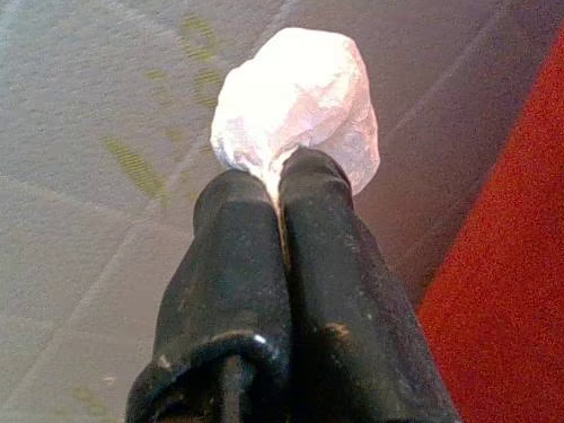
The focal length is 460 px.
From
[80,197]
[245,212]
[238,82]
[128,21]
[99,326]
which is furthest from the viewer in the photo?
[99,326]

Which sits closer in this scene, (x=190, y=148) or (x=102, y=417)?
(x=190, y=148)

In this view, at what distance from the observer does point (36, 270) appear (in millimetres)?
260

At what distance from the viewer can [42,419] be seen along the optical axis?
346mm

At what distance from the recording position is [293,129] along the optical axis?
0.310 ft

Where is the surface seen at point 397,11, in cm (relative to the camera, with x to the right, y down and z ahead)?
(5.7, -9.9, 22.2)

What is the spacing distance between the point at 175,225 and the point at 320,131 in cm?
18.3

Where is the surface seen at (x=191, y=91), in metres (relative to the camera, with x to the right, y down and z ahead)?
(-0.045, -0.059, 0.221)

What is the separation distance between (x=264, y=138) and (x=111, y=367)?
29.1 cm

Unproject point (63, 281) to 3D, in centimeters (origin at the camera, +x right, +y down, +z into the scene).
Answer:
(-13.1, 4.2, 27.0)

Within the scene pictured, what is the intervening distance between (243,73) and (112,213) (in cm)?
17.2

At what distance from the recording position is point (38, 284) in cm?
26.7

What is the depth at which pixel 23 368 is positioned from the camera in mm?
307

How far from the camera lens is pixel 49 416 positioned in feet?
1.135

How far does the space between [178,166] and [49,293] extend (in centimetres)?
11.7

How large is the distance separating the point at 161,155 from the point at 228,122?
0.150 m

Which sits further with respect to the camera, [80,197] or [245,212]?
[80,197]

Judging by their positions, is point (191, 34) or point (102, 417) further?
point (102, 417)

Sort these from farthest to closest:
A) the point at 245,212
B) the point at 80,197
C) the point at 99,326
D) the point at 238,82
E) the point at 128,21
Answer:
the point at 99,326
the point at 80,197
the point at 128,21
the point at 238,82
the point at 245,212

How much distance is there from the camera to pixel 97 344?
1.016 ft

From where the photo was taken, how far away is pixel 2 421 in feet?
1.105

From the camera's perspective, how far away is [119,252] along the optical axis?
267 mm
